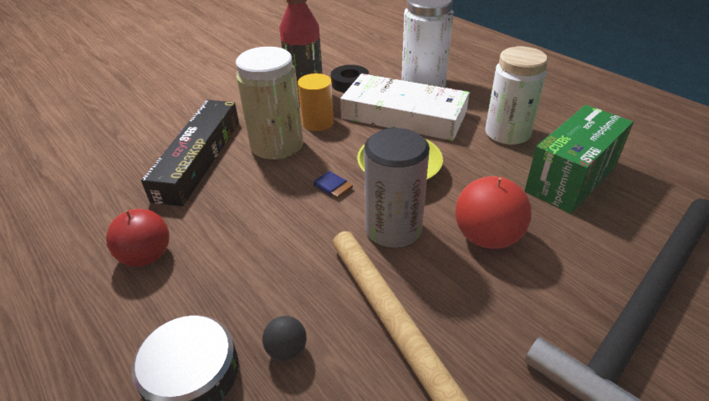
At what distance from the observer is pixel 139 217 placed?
1.711 feet

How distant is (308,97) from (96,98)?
391 mm

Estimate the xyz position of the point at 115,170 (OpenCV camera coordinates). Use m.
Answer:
(-0.327, -0.041, 0.679)

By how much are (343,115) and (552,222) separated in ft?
1.129

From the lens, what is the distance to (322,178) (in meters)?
0.640

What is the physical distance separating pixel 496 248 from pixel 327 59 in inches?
21.23

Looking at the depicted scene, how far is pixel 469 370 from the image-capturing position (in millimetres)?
443

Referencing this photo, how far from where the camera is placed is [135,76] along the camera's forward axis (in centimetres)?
89.0

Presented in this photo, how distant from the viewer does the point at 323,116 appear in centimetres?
72.8

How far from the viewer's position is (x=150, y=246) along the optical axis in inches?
20.37

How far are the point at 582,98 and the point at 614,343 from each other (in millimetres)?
483

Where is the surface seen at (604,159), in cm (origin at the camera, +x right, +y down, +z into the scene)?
(29.6, -4.8, 58.8)

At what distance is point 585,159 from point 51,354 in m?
0.584

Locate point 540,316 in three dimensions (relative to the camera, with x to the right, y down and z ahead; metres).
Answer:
(0.182, 0.113, 0.485)

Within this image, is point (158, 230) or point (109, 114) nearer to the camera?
point (158, 230)

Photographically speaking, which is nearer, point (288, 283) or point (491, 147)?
point (288, 283)

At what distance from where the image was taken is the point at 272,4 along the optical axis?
1.146m

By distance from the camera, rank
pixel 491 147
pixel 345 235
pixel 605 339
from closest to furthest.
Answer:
pixel 605 339 < pixel 345 235 < pixel 491 147

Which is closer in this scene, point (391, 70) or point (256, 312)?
point (256, 312)

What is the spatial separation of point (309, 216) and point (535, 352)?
0.294 metres

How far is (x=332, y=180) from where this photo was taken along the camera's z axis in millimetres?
637

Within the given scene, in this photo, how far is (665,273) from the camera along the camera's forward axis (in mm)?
489

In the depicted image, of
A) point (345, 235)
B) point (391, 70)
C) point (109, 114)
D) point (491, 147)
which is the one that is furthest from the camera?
point (391, 70)
